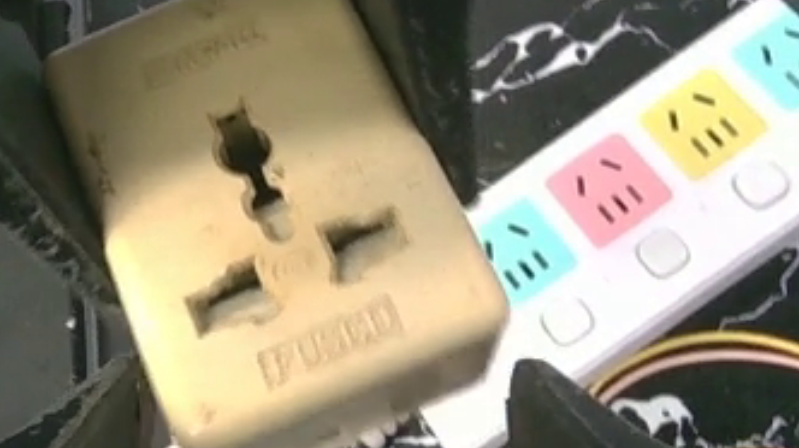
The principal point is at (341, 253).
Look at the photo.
**Question:** Estimate the white power strip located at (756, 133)'s position minus the fingertip point, component-wise along the camera axes x right, y down, z forward, in cm.
**Answer:** (15.1, -6.2, 18.8)

**Question:** Give the vector from the gripper fingertips to the beige travel adapter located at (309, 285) in cm, in the camera frame with x right, y down, z forward.
**Answer:** (-0.2, -1.5, -2.9)

